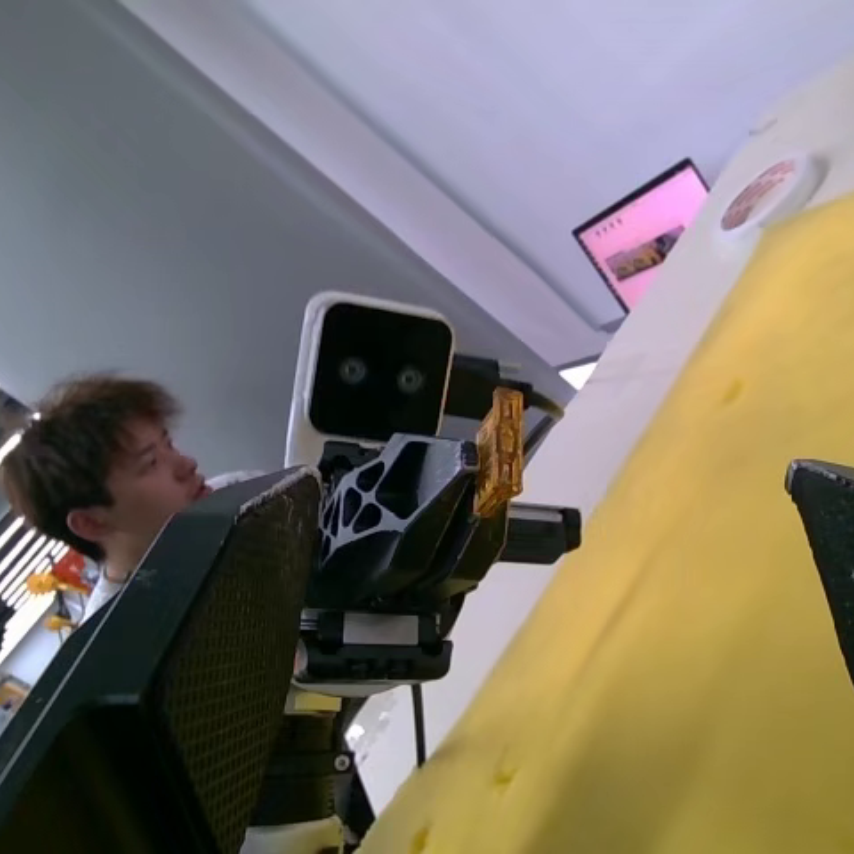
Input: What would the orange fuse measure tip to tip, in m? Digits only.
Output: 0.02
Input: What's the depth of the orange fuse in this frame, in m? Digits only.
Output: 0.12
